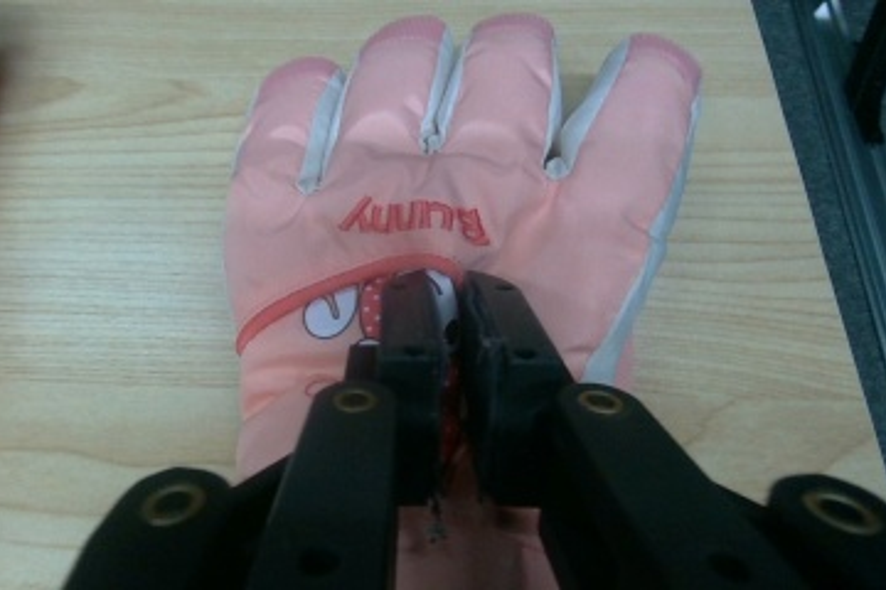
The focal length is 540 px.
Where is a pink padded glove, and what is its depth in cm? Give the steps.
Pixel: (417, 165)
Opposite edges: (228, 252), (670, 223)
Span in the image = √((670 - 228)² + (252 - 223)²) = 443 px
Actual span ≈ 8.8 cm
Distance from the camera = focal length × actual span / span in the image = 540 × 8.8 / 443 = 10.7 cm
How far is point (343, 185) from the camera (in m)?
0.105
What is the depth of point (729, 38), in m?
0.180
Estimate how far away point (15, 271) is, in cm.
14.6
